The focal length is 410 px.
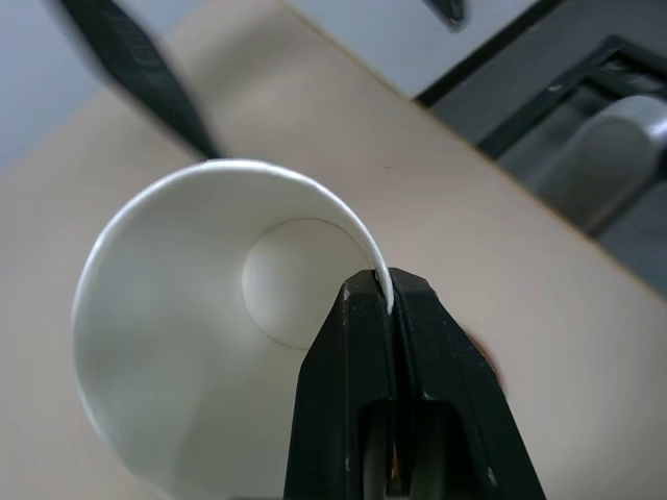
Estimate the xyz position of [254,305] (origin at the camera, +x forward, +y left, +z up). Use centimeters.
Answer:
(14.6, 2.8, -1.9)

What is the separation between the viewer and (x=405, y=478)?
0.216ft

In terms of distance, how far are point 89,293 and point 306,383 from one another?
49 millimetres

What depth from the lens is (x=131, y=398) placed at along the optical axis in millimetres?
87

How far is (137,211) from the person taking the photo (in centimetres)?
7.7

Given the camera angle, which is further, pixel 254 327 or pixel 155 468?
pixel 254 327

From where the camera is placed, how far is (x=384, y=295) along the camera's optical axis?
7.7 centimetres

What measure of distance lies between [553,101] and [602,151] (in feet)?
2.201

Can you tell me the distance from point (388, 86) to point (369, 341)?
1.155 feet

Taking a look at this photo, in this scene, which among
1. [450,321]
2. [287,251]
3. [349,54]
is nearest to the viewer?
[450,321]

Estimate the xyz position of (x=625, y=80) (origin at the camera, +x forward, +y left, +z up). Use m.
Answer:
(0.972, -0.700, 0.411)

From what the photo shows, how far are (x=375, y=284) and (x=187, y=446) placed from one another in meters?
0.054

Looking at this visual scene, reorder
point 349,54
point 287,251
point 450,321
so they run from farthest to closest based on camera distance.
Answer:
1. point 349,54
2. point 287,251
3. point 450,321

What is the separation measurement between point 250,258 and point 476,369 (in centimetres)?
9.5

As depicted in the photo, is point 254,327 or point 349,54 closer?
point 254,327

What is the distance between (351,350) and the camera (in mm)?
64

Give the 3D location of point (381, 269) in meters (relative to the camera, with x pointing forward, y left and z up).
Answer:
(0.078, -0.009, -0.003)

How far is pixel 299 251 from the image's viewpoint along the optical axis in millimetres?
137

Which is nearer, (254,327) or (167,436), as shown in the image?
(167,436)

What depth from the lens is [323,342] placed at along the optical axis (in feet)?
0.222

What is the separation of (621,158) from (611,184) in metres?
0.029

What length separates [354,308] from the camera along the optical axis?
2.85 inches

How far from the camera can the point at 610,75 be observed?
0.975 metres
